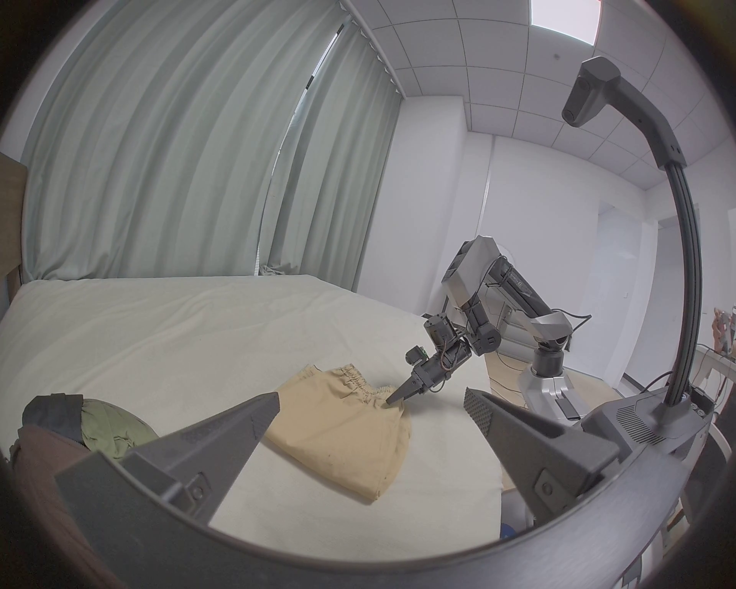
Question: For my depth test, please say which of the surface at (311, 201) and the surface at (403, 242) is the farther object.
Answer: surface at (403, 242)

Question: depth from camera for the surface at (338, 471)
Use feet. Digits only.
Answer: 0.7

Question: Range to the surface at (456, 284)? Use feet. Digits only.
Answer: 1.2

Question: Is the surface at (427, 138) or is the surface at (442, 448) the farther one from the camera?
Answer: surface at (427, 138)

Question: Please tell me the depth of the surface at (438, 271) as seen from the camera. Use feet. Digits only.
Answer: 8.7

